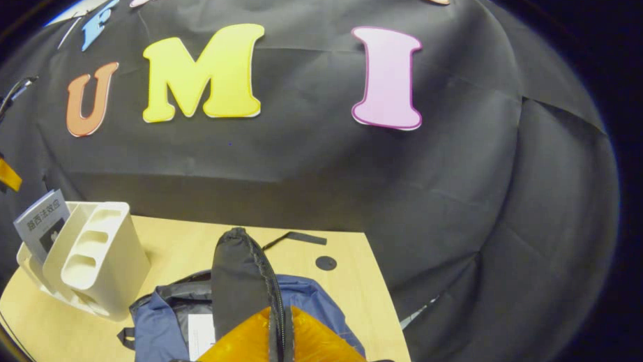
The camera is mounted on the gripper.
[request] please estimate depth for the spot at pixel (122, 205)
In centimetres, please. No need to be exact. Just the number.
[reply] 36
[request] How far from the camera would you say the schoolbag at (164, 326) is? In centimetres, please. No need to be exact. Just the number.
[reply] 25
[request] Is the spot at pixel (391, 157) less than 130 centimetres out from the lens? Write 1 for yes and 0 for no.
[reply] 1
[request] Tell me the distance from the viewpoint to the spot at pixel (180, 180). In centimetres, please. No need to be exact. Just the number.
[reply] 58
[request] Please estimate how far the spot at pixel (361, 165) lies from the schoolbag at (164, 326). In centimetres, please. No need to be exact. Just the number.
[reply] 60
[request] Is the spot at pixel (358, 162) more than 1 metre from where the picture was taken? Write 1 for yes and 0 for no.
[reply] 0
